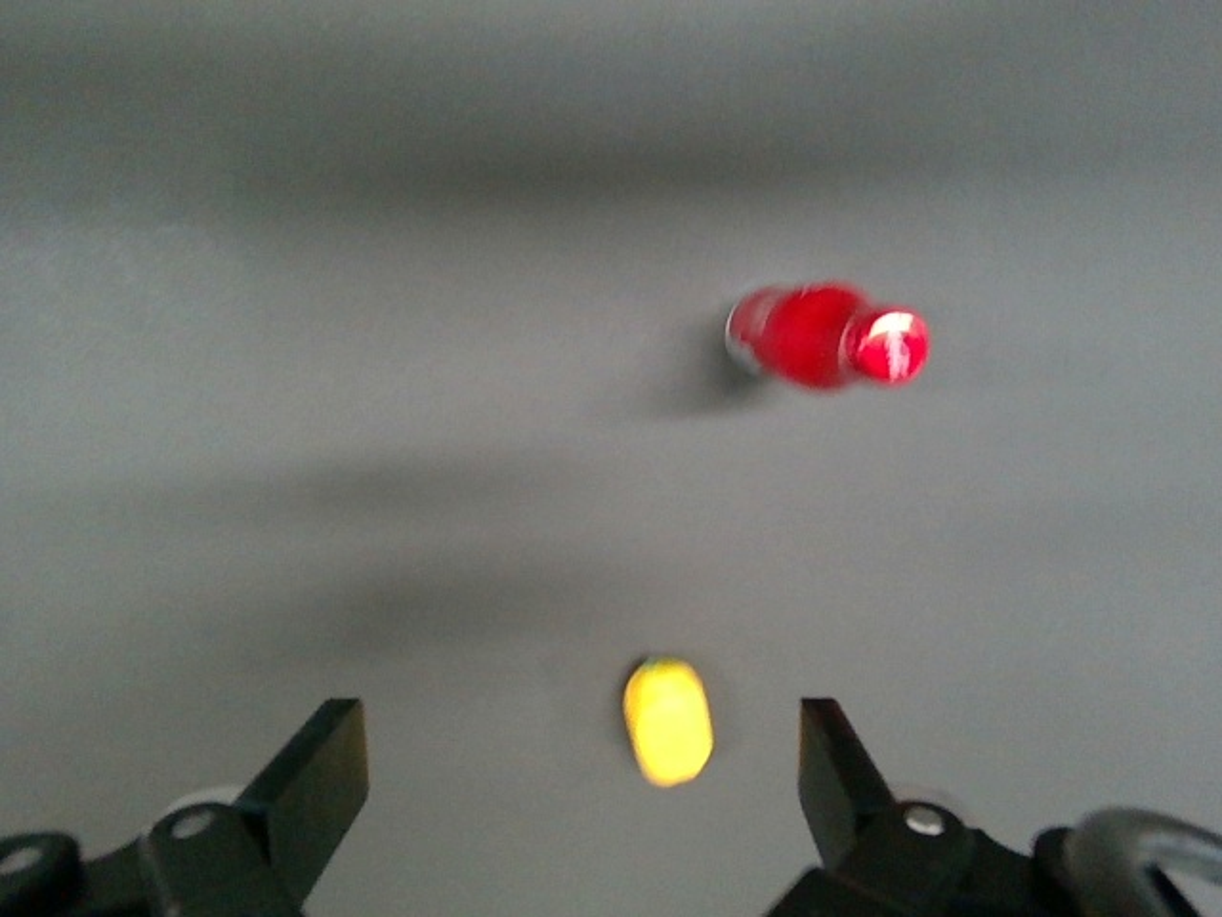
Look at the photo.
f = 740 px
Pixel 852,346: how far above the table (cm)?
17.4cm
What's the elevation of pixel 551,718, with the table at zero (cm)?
0.0cm
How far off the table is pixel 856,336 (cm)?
17.6cm
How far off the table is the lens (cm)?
44.7cm
